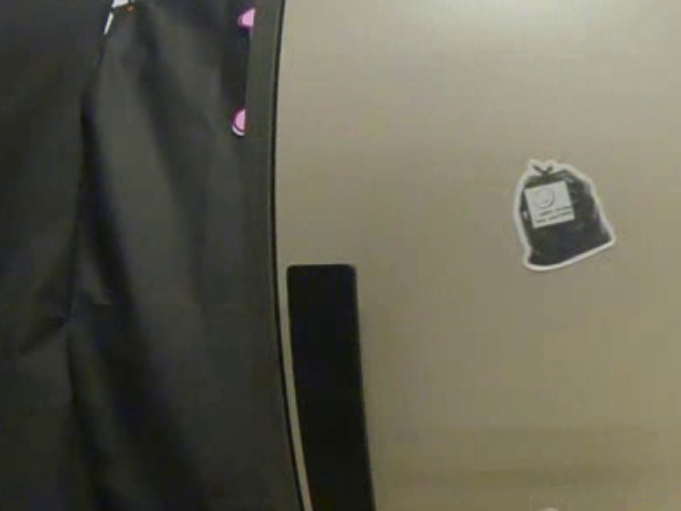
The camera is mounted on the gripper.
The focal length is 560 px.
Prompt: camera to the dark vertical handle seen at x=332, y=402 distance pls
Response: 24.6 centimeters

Prompt: camera to the pale grey door seen at x=579, y=367 distance pls
Response: 20.9 centimeters

Prompt: camera to the surface at x=581, y=18 distance pls
Response: 20.9 centimeters

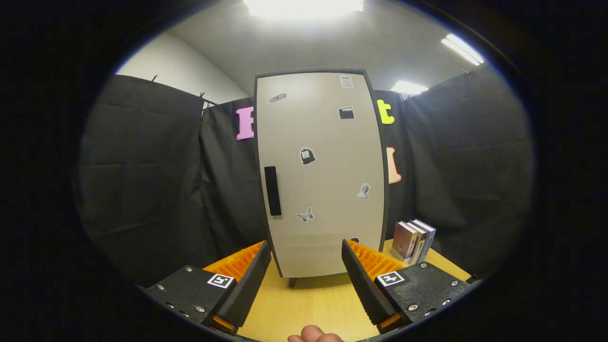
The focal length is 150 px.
Prompt: camera to the tall pale cabinet seen at x=318, y=175 distance pls
Response: 40.6 centimeters

Prompt: camera to the dark handle seen at x=272, y=190 distance pls
Response: 40.3 centimeters

Prompt: camera to the surface at x=309, y=223 distance pls
Response: 41.2 centimeters

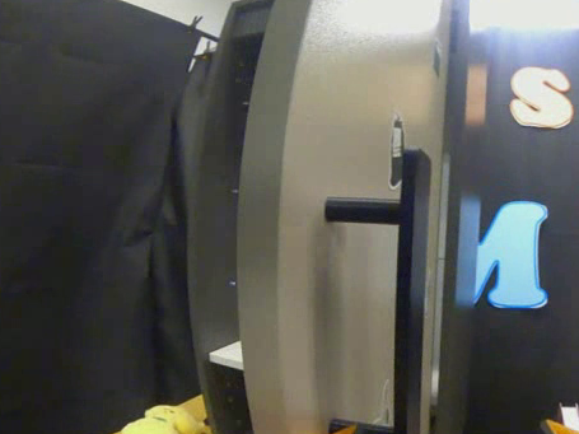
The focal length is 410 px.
Prompt: camera to the surface at x=265, y=379 distance pls
Response: 12.2 centimeters

Prompt: camera to the surface at x=167, y=290 distance pls
Response: 118.1 centimeters

Prompt: camera to the surface at x=177, y=129 distance pls
Response: 122.0 centimeters

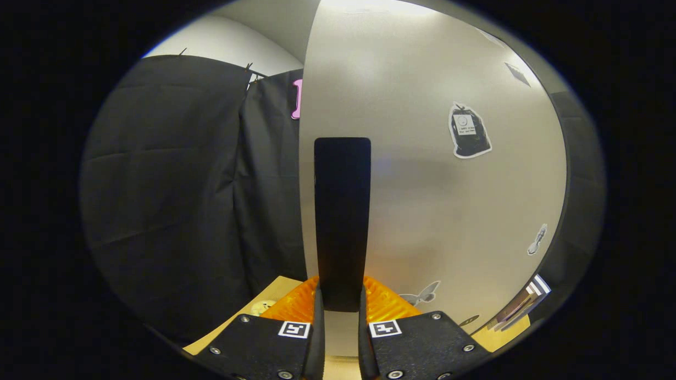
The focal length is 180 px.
Prompt: camera to the pale cabinet door seen at x=454, y=214 distance pls
Response: 11.5 centimeters

Prompt: camera to the surface at x=201, y=225 distance pls
Response: 74.8 centimeters

Prompt: camera to the surface at x=353, y=240 distance pls
Response: 10.0 centimeters

